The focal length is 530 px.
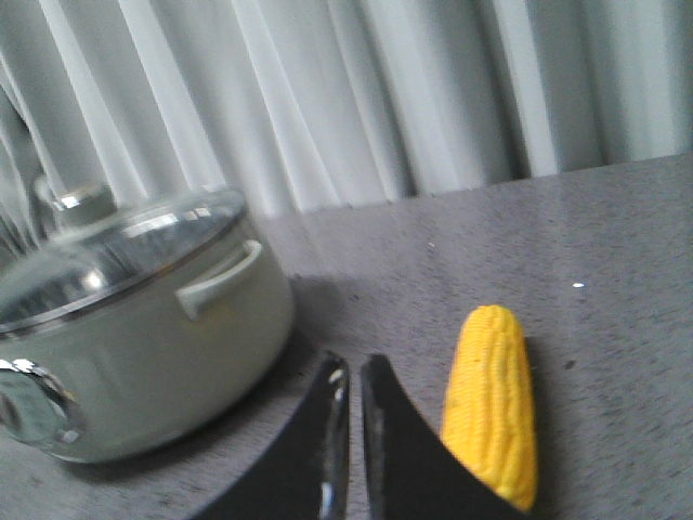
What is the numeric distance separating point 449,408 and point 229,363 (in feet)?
0.574

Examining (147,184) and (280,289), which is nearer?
(280,289)

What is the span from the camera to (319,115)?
714 millimetres

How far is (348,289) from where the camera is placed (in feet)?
1.813

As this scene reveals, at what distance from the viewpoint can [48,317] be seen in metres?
0.342

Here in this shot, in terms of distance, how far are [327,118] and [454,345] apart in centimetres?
40.6

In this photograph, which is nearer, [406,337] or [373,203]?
[406,337]

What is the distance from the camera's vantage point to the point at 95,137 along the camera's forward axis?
2.929 ft

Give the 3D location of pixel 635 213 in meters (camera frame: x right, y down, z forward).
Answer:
(0.266, -0.033, 0.501)

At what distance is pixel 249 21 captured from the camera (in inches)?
27.09

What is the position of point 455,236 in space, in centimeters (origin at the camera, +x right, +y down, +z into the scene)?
(11.5, -1.3, 58.1)

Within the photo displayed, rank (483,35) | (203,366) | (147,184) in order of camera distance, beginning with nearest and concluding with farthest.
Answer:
1. (203,366)
2. (483,35)
3. (147,184)

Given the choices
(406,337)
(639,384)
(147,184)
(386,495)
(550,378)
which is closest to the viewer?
(386,495)

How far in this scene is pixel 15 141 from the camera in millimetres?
953

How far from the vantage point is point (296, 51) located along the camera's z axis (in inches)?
26.85

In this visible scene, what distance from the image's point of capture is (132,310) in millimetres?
350

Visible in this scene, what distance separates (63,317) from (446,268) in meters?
0.336

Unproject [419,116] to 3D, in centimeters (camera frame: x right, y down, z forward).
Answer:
(8.7, -16.7, 67.1)

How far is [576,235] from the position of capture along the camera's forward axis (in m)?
0.501

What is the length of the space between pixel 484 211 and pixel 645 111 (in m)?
0.207

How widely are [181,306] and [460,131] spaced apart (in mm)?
431

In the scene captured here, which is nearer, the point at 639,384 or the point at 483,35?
the point at 639,384

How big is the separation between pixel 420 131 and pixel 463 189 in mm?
94
